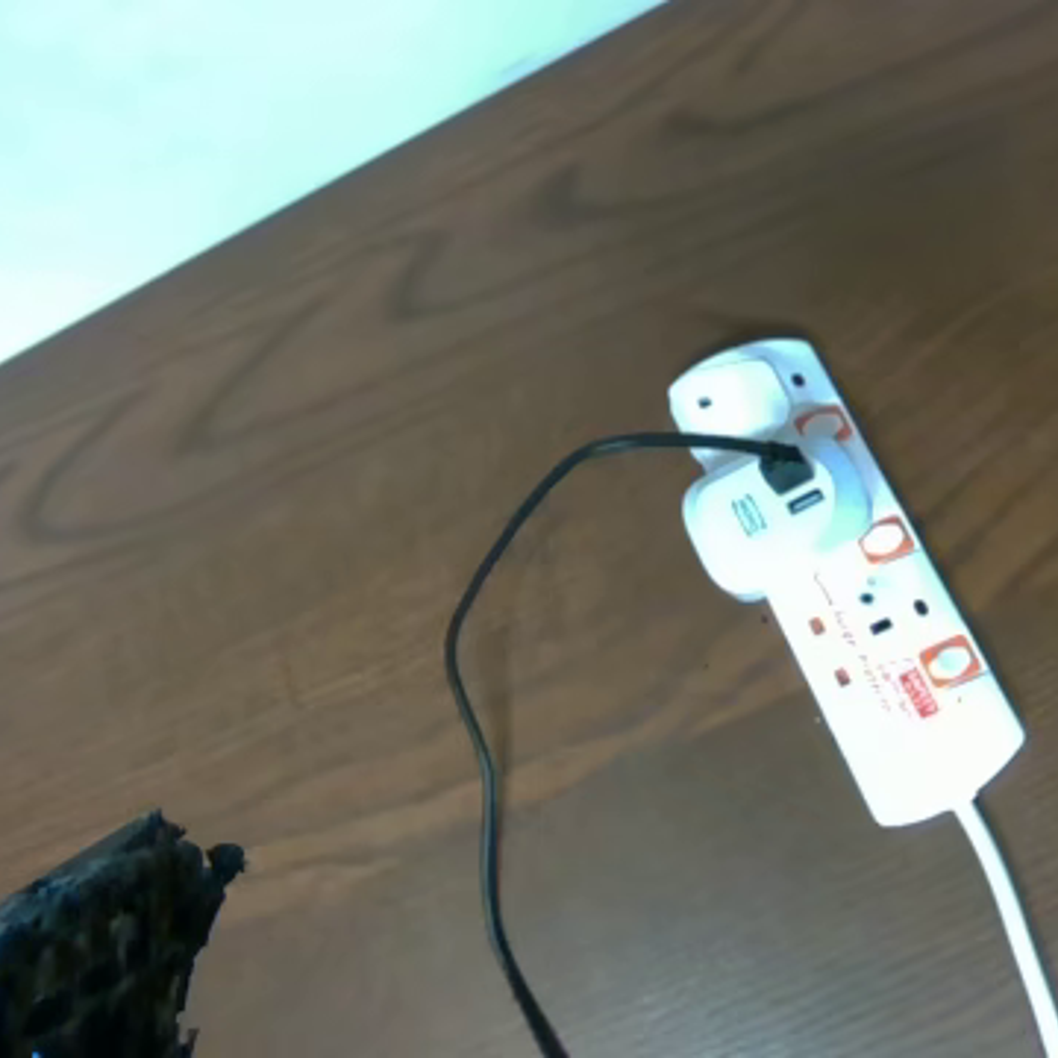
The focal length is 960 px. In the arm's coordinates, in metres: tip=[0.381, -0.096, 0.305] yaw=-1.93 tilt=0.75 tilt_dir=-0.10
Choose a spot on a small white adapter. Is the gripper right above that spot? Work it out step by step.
Small white adapter: pixel (803, 533)
Where the gripper would land: (815, 831)
Offset right in the picture ≈ 0.004 m
Offset up in the picture ≈ 0.108 m
Picture right, in the arm's axes = (cos(yaw), sin(yaw)) = (cos(-1.93), sin(-1.93)) = (-0.352, -0.936)
Picture up, in the arm's axes = (-sin(yaw), cos(yaw)) = (0.936, -0.352)
Move = offset right · picture right + offset up · picture up = 0.004 · (-0.352, -0.936) + 0.108 · (0.936, -0.352) = (0.100, -0.042) m
Goal = tip + move = (0.381, -0.096) + (0.100, -0.042) = (0.481, -0.138) m
Distance to move = √(0.100² + (-0.042)²) = 0.108 m
Lined up (within 0.02 m)? 0.108 ≥ 0.02, so no
